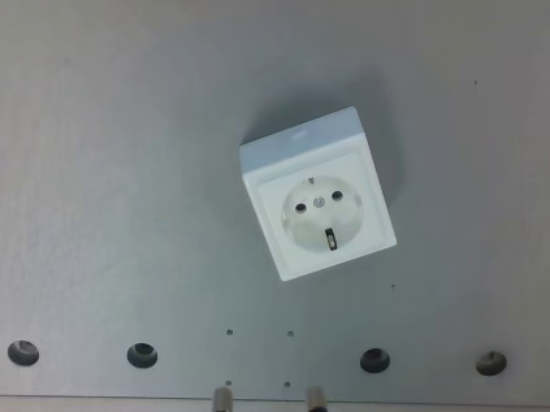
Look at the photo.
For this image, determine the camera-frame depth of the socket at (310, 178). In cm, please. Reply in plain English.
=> The range from the camera to the socket at (310, 178) is 37.0 centimetres.
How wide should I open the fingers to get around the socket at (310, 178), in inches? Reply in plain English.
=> The span of the socket at (310, 178) from edge to edge is 2.3 inches.
